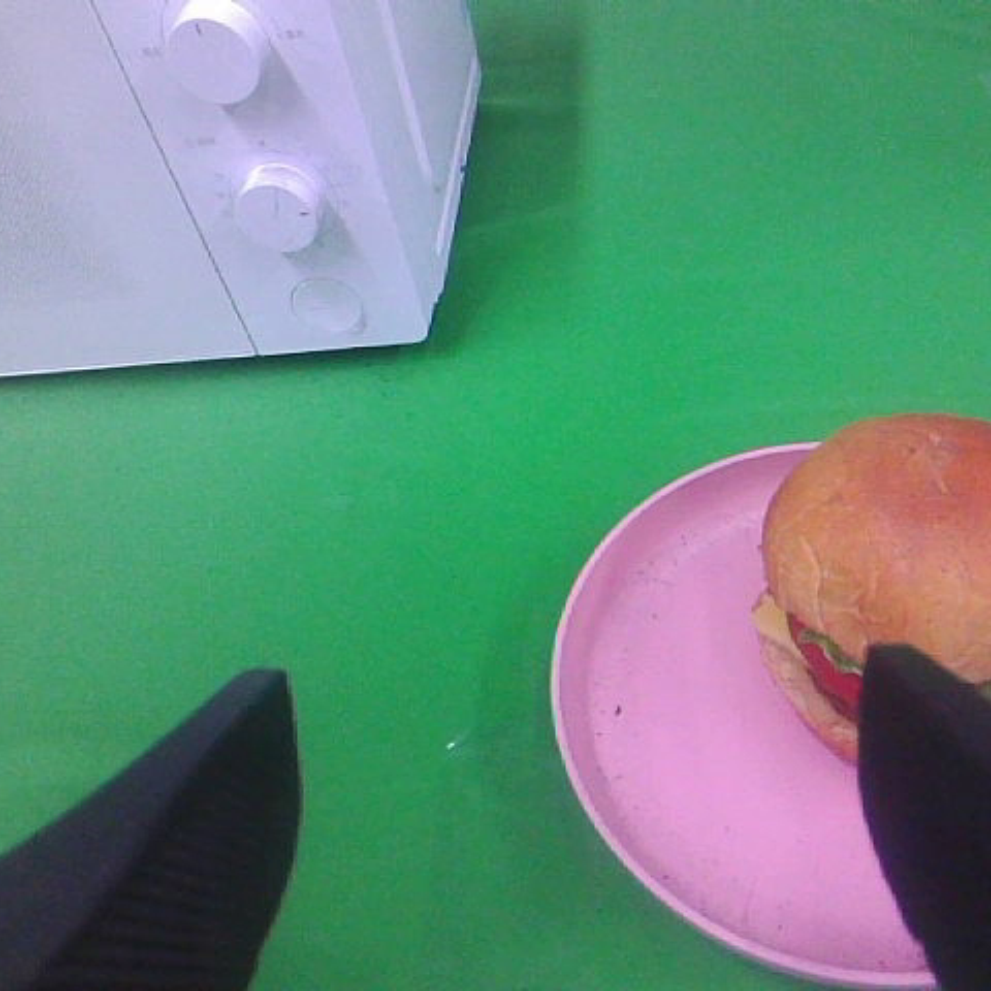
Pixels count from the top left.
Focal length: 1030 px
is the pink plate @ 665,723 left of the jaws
Nope.
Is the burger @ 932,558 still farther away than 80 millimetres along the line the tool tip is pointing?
Yep.
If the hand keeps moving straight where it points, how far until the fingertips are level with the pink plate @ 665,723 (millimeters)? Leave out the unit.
221
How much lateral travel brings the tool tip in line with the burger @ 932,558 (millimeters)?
right 110
